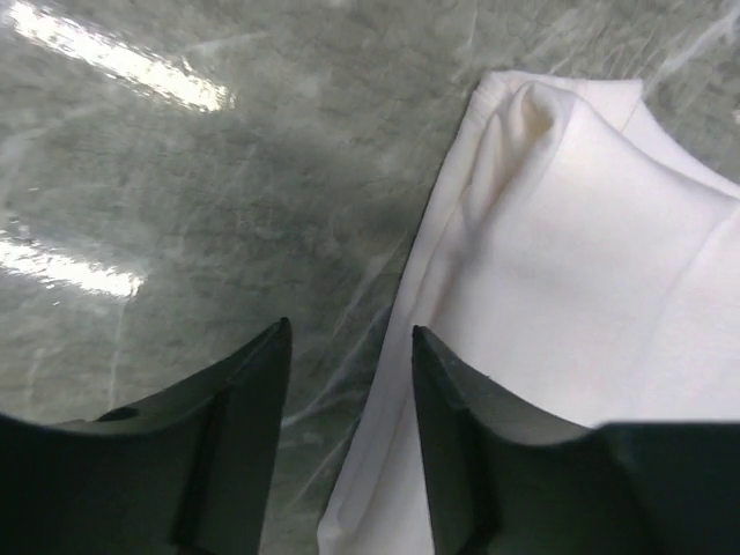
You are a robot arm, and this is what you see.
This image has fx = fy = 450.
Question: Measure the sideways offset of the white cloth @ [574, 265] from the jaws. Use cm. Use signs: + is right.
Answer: 8.2

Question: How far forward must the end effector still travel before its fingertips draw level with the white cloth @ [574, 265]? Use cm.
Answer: 3.0

